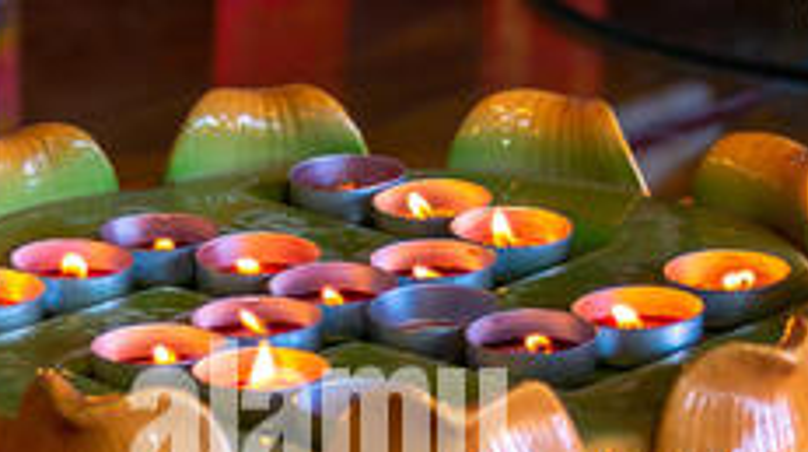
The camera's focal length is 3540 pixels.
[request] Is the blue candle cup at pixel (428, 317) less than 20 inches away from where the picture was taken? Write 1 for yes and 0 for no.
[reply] 0
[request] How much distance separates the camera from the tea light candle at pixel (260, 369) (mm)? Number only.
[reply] 1024
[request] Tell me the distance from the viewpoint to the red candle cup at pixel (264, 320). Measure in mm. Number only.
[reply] 1077
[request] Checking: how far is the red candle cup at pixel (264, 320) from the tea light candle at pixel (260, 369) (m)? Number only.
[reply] 0.055
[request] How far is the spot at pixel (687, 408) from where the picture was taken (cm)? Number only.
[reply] 98.0
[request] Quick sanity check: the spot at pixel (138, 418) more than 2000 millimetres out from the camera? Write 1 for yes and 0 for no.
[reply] 0
